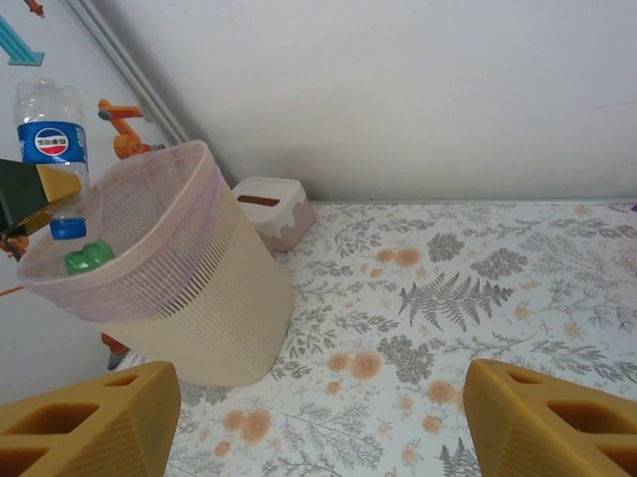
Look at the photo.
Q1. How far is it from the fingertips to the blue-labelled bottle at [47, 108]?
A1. ~42.1 centimetres

